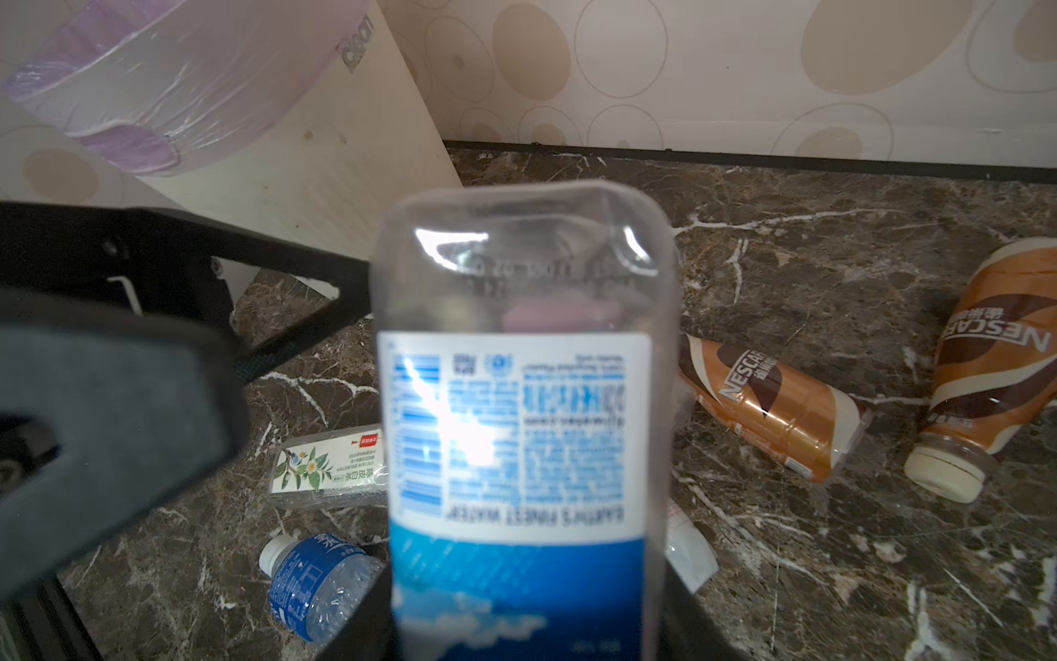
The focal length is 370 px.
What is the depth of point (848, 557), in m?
0.244
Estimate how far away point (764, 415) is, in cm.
24.5
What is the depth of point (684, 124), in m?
0.443
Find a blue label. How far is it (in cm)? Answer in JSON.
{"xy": [314, 558], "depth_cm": 29.7}
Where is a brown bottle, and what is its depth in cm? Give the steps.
Position in the image: (790, 414)
Edges: (743, 438), (784, 364)
Size in pixels = √((784 - 743)² + (438 - 364)²) = 85 px
Actual size ≈ 5.5 cm
Distance = focal length × actual size / size in pixels = 370 × 5.5 / 85 = 23.9 cm
